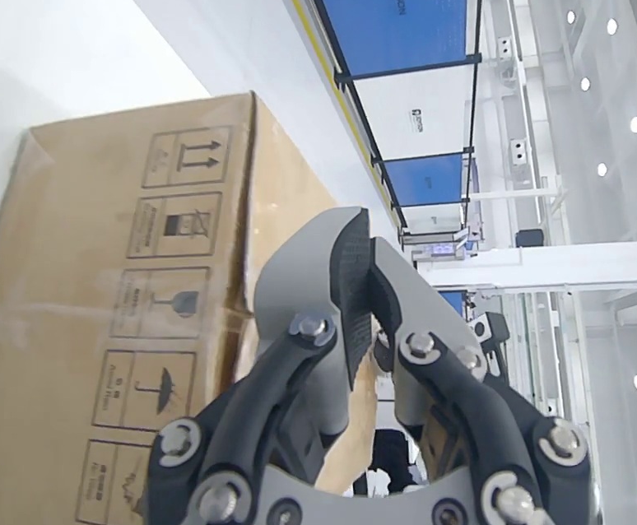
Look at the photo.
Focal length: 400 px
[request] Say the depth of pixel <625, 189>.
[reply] It's about 745.8 cm away.
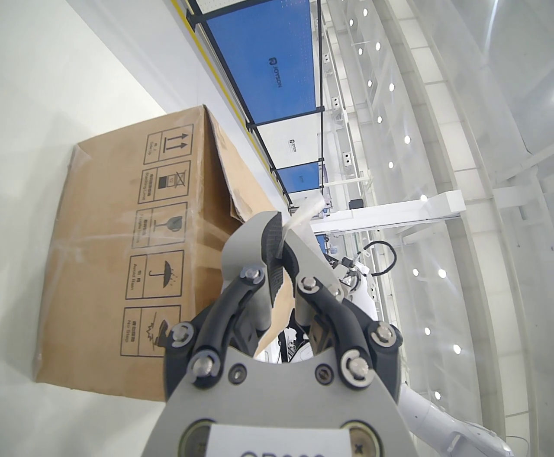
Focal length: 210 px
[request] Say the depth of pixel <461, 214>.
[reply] It's about 670.3 cm away.
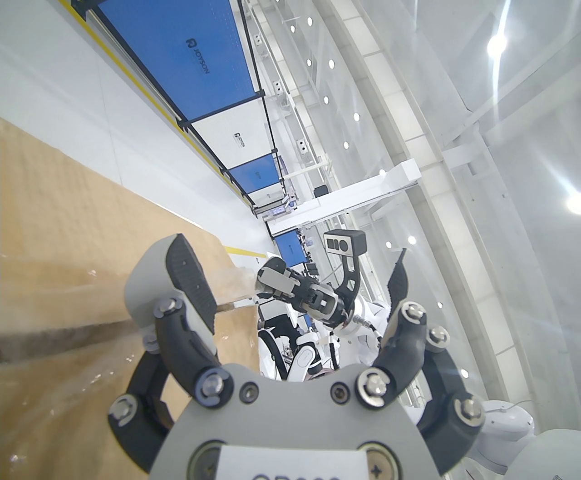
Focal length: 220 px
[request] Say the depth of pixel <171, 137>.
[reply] It's about 226.3 cm away.
